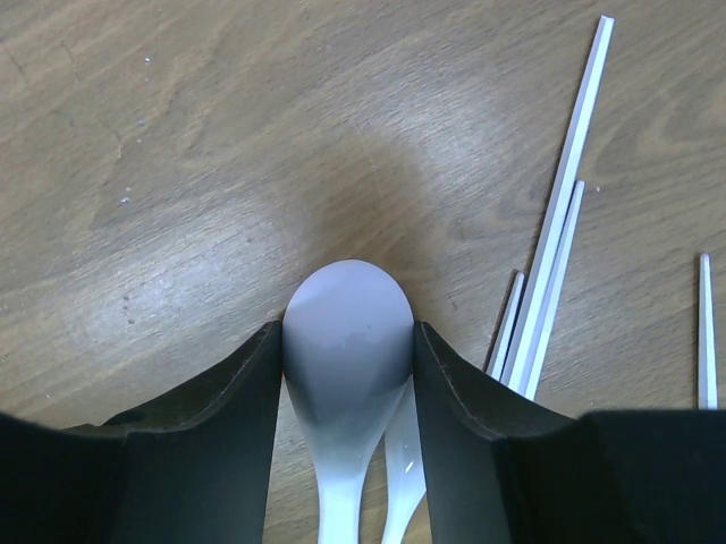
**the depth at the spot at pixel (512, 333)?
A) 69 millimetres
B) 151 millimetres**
B) 151 millimetres

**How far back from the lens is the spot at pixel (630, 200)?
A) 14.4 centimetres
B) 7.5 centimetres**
A) 14.4 centimetres

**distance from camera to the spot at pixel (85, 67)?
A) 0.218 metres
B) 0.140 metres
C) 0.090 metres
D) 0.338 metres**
B) 0.140 metres

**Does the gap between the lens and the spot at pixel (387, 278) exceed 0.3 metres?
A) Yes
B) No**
B) No

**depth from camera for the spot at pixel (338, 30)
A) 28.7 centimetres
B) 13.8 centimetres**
B) 13.8 centimetres

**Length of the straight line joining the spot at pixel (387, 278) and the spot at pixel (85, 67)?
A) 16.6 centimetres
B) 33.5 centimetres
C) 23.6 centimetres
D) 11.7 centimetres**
D) 11.7 centimetres

